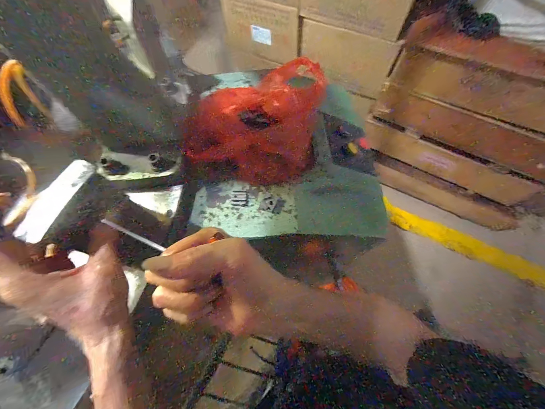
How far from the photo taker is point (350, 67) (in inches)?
48.72

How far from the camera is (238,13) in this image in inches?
51.65

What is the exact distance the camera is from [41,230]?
0.660 ft

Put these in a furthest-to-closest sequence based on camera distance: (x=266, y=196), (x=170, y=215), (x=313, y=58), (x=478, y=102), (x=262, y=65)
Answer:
(x=262, y=65) → (x=313, y=58) → (x=478, y=102) → (x=266, y=196) → (x=170, y=215)

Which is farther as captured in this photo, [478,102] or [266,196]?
[478,102]

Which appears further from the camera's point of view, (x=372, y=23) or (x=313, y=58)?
(x=313, y=58)

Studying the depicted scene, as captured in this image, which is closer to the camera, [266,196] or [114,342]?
[114,342]

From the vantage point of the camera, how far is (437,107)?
1.154 m

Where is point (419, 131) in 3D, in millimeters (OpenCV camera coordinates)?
(769, -384, 1274)

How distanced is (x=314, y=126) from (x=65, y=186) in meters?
0.355

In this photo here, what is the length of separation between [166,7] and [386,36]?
181.5 cm

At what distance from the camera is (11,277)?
0.637ft

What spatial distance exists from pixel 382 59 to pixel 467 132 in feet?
1.618

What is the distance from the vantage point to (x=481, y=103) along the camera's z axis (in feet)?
3.262

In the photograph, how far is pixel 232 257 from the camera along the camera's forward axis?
19.3 centimetres

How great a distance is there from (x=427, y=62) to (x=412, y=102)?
0.183 metres

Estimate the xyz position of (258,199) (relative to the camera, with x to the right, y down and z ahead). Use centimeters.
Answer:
(-2.2, -0.8, 37.9)

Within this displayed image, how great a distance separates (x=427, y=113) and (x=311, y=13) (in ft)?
2.409

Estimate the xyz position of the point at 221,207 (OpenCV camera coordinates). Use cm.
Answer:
(-7.9, 0.5, 37.7)

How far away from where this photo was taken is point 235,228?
0.363 meters

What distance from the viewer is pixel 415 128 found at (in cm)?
128.8

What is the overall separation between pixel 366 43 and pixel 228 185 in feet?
3.697

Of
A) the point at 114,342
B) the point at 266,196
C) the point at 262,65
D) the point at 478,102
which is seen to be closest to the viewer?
the point at 114,342
